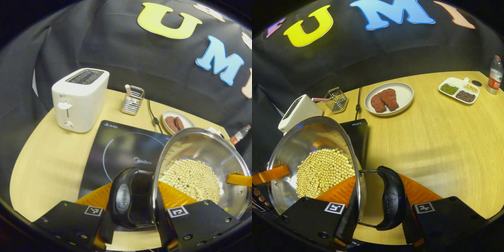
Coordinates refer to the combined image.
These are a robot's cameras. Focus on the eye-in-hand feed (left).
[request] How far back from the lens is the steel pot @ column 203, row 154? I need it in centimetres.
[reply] 21.3 centimetres
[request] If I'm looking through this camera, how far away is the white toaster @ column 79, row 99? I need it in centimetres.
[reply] 25.9 centimetres
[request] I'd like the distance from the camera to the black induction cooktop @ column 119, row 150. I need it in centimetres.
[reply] 28.9 centimetres
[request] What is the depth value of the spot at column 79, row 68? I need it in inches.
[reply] 21.3 inches
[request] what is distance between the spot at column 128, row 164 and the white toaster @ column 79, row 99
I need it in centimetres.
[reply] 22.0 centimetres
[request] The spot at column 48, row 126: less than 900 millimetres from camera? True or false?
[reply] True
